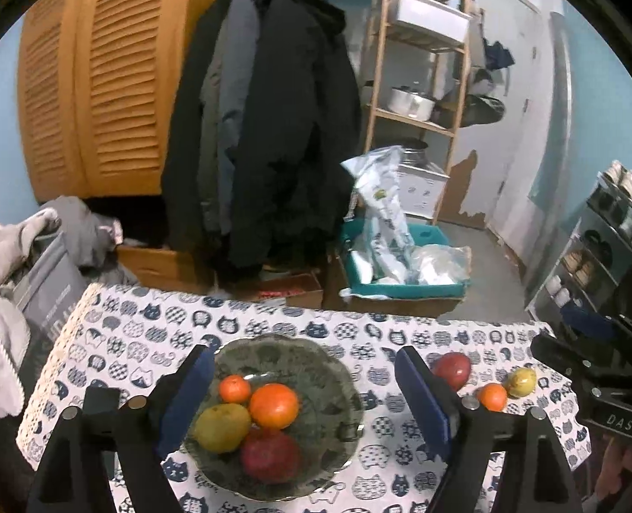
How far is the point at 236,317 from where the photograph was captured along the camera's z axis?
43.9cm

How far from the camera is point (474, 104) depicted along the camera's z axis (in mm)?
677

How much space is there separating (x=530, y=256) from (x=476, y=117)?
4.082 feet

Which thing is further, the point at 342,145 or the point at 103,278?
the point at 103,278

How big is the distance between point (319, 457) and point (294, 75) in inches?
26.62

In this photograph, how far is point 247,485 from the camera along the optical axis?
23.3cm

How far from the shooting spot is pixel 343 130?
1.920ft

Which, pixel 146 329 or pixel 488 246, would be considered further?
pixel 488 246

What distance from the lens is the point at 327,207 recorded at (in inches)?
25.87

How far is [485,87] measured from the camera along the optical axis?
2.147ft

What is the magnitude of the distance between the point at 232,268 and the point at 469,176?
1.644 m

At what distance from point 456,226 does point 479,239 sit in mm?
201

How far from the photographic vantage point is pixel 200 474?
0.230 metres

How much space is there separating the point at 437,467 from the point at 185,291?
2.956ft

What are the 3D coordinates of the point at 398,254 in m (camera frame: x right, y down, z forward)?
(0.216, -0.006, 0.673)

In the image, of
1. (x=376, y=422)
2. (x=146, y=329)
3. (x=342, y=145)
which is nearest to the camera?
(x=376, y=422)

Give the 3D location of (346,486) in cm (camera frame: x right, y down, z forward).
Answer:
(4.3, 28.8, 23.8)

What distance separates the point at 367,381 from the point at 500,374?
320 mm

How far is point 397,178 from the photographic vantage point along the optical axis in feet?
2.243

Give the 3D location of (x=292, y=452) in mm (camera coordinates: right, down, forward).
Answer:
(-25, 227, 245)

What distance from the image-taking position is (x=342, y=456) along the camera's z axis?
10.16 inches

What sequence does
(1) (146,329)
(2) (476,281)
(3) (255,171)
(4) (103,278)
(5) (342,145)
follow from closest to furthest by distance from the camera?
1. (1) (146,329)
2. (3) (255,171)
3. (5) (342,145)
4. (4) (103,278)
5. (2) (476,281)

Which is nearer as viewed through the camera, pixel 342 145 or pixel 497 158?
pixel 342 145
